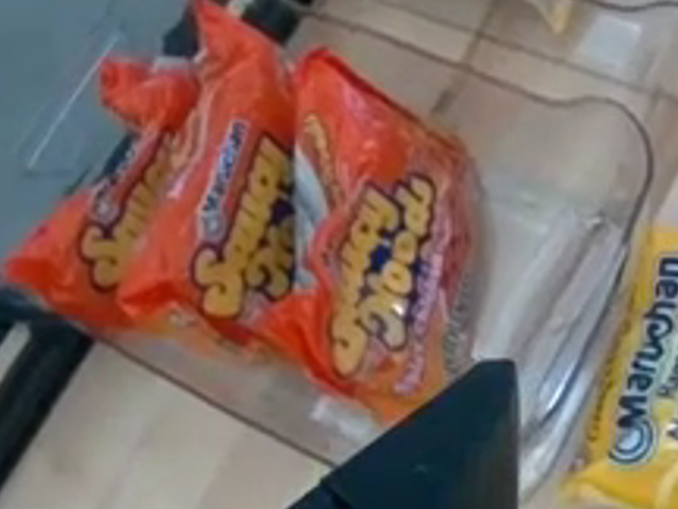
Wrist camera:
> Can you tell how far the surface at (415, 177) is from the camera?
0.430 m
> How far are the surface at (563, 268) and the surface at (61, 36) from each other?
1.485 m
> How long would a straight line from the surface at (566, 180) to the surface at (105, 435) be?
0.253 m
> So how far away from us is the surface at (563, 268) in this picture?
0.470 m
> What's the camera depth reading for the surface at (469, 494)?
0.079 m
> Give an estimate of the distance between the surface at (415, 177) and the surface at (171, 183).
0.097 m
